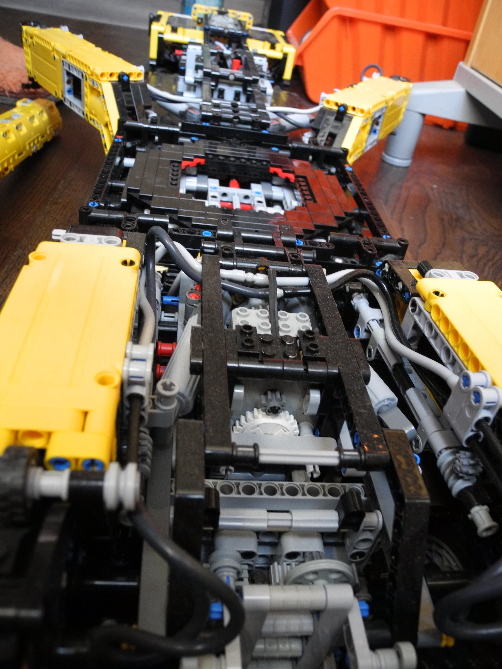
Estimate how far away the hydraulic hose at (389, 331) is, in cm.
22.9
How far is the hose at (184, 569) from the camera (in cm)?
14.3
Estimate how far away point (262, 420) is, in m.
0.207
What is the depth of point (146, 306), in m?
0.210
